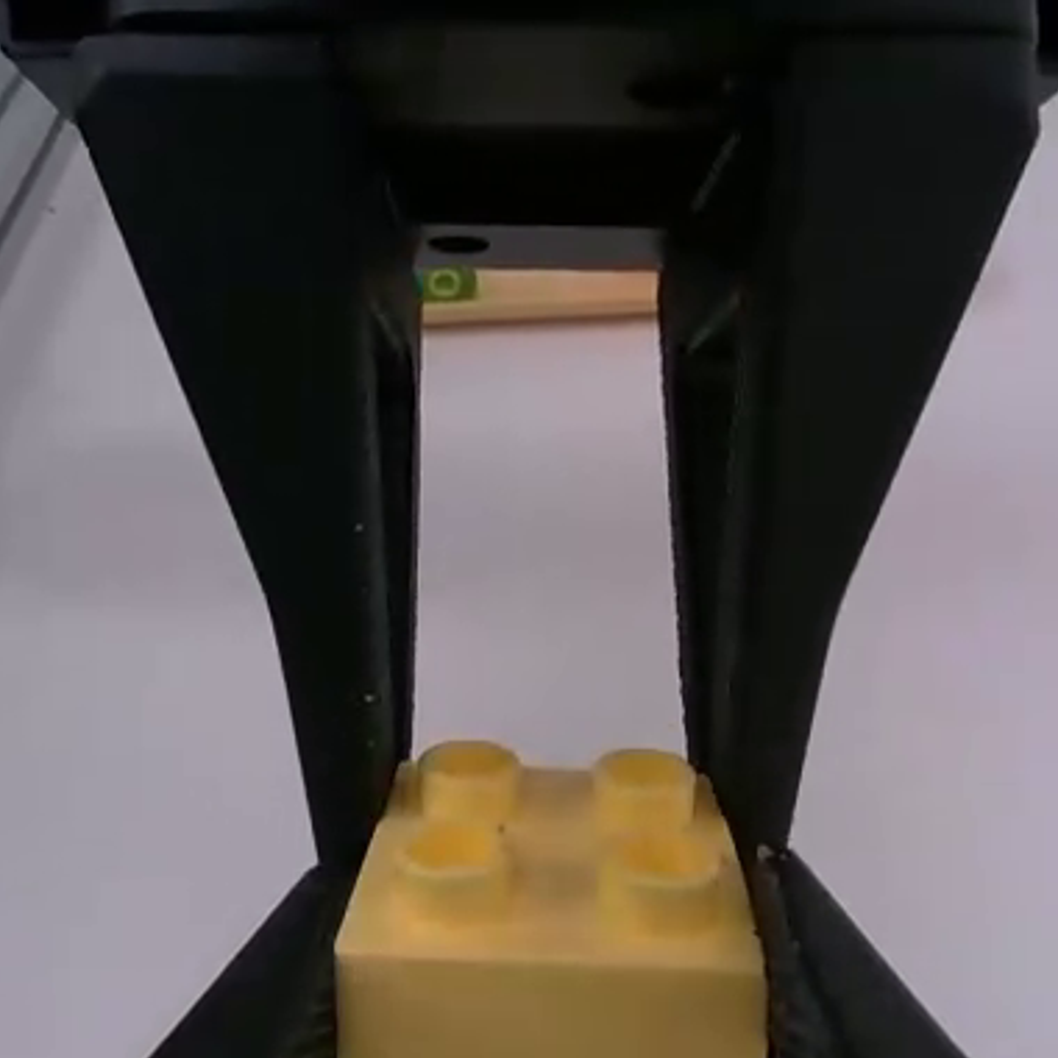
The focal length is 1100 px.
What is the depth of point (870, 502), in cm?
9.1
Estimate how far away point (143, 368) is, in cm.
47.4
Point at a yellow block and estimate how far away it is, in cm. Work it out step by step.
Pixel: (549, 961)
Opposite edges: (338, 957), (761, 957)
Apparent size = 761 - 338 = 423 px
True size ≈ 2.9 cm
Distance = focal length × true size / apparent size = 1100 × 2.9 / 423 = 7.5 cm
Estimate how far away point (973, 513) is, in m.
0.410
